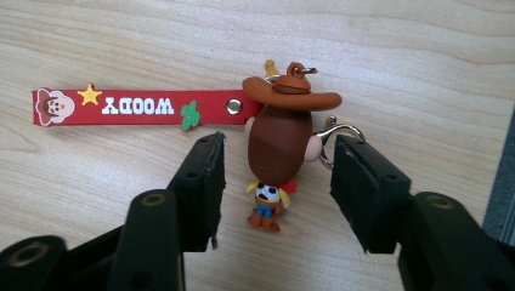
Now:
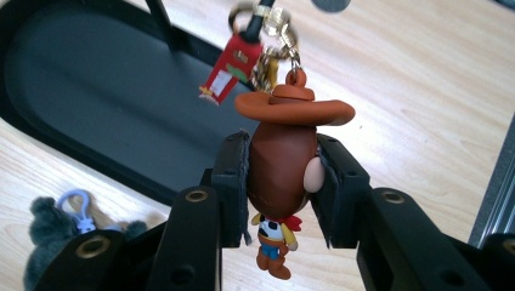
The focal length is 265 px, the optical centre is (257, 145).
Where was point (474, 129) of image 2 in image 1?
out of view
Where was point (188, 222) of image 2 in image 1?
on the gripper
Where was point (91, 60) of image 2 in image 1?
out of view
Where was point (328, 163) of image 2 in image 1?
on the gripper
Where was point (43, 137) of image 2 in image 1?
out of view
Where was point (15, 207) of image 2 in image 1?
out of view
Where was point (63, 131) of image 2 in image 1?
out of view
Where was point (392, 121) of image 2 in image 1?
out of view
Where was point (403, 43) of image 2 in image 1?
out of view
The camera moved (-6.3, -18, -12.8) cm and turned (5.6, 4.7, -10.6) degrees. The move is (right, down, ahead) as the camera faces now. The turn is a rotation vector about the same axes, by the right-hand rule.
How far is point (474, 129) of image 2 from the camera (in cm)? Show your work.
Same point in image 1: out of view, so can't triangulate
Depth ≈ 29.5 cm
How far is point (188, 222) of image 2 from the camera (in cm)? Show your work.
Same point in image 1: it moves with the camera, so can't triangulate
Depth ≈ 6.2 cm
